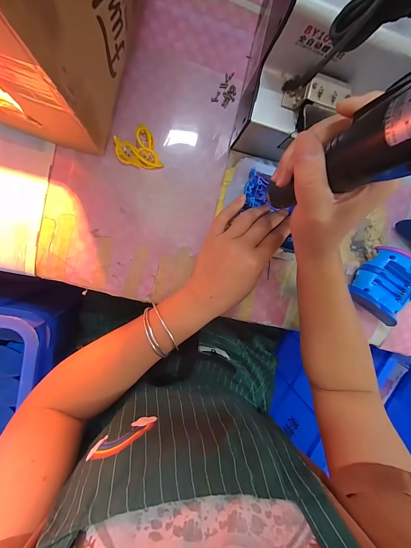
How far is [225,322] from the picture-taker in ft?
1.567

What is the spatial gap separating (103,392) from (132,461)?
97 millimetres

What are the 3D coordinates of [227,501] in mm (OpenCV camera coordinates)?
(17, 174, 196)

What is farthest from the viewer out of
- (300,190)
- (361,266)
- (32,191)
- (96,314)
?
(96,314)

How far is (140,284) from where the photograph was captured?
0.339m

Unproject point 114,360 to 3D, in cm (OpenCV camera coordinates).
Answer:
(-10.7, 10.2, 30.1)

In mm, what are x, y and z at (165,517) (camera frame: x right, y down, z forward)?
(-29, 176, 185)

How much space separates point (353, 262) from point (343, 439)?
0.232 meters

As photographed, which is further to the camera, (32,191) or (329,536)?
(32,191)

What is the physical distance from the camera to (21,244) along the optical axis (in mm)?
312

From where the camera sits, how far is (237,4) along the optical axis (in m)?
0.314

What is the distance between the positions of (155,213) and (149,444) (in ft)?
0.833

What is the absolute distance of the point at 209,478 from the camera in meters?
0.202

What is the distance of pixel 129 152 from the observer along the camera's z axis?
12.37 inches

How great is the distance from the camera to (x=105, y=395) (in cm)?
29.0

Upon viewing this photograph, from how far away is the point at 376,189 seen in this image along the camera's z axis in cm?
17.4

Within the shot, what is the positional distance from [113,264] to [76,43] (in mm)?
215

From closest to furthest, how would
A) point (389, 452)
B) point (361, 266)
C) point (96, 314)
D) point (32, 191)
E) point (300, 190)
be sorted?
point (300, 190), point (389, 452), point (32, 191), point (361, 266), point (96, 314)

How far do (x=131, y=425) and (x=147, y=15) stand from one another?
456mm

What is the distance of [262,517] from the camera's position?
0.621 ft

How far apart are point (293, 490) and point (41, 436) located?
230 millimetres

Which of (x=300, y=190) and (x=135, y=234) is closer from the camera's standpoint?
(x=300, y=190)

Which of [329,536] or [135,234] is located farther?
[135,234]
